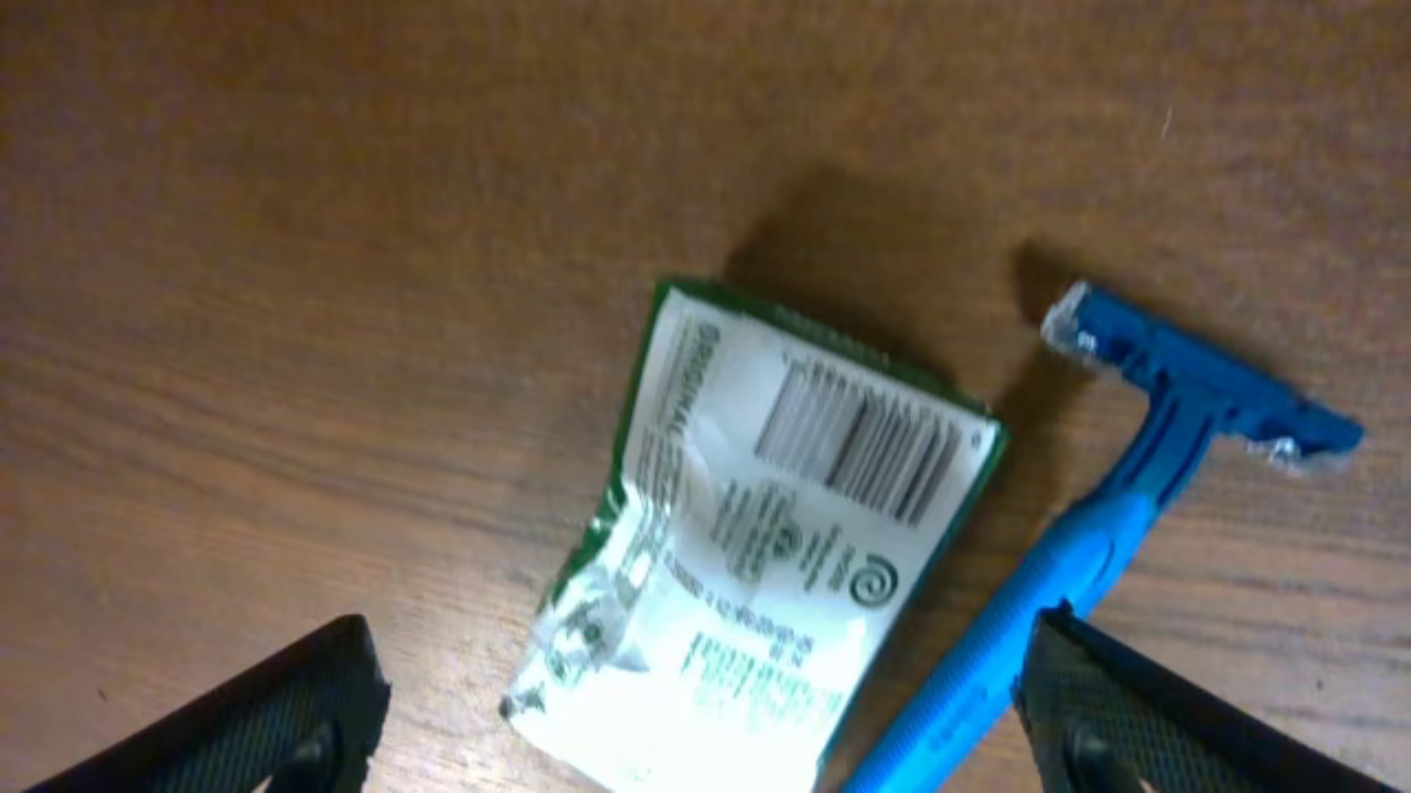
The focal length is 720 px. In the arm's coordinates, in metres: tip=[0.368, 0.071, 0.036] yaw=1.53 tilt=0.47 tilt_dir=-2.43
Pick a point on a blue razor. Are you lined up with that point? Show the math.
Blue razor: pixel (1218, 397)
Spot straight below the gripper: (725, 616)
Gap right in the image ≈ 0.066 m
Gap up in the image ≈ 0.034 m
Image right, in the arm's axes = (cos(yaw), sin(yaw)) = (cos(1.53), sin(1.53)) = (0.041, 0.999)
Image up, in the arm's axes = (-sin(yaw), cos(yaw)) = (-0.999, 0.041)
Move = gap right × image right + gap up × image up = 0.066 × (0.041, 0.999) + 0.034 × (-0.999, 0.041) = (-0.031, 0.067) m
New position = tip + move = (0.368, 0.071) + (-0.031, 0.067) = (0.337, 0.138) m
Length of the move = √((-0.031)² + 0.067²) = 0.074 m
Lined up (within 0.02 m)? 0.074 ≥ 0.02, so no
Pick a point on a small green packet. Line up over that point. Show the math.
Small green packet: pixel (805, 459)
Spot straight below the gripper: (725, 616)
Gap right in the image ≈ 0.010 m
Gap up in the image ≈ 0.023 m
Image right, in the arm's axes = (cos(yaw), sin(yaw)) = (cos(1.53), sin(1.53)) = (0.041, 0.999)
Image up, in the arm's axes = (-sin(yaw), cos(yaw)) = (-0.999, 0.041)
Move = gap right × image right + gap up × image up = 0.010 × (0.041, 0.999) + 0.023 × (-0.999, 0.041) = (-0.023, 0.011) m
New position = tip + move = (0.368, 0.071) + (-0.023, 0.011) = (0.345, 0.082) m
Length of the move = √((-0.023)² + 0.011²) = 0.025 m
Lined up to begin with (within 0.02 m)? 0.025 ≥ 0.02, so no
